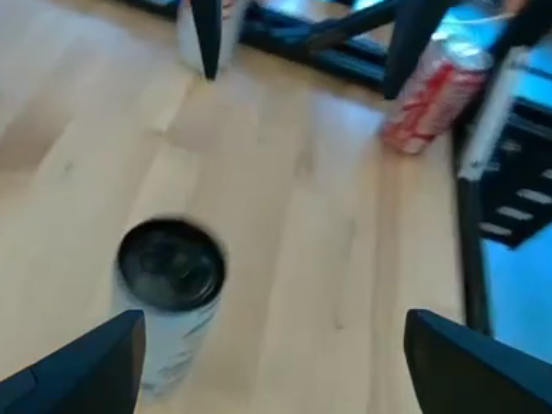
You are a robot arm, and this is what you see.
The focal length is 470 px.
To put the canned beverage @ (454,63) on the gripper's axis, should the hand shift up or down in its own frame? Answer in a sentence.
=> In the tool frame, the vertical direction toward the canned beverage @ (454,63) is up.
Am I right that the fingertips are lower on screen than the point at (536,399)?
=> No.
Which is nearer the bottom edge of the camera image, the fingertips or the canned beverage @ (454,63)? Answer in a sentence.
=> The fingertips are closer to the bottom edge than the canned beverage @ (454,63).
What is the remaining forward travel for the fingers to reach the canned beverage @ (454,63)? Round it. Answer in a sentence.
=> Depth-wise, along the approach, the canned beverage @ (454,63) lies in front of the fingers by 15 inches.
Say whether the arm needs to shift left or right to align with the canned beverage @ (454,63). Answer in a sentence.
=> To reach the canned beverage @ (454,63), the hand has to go right.
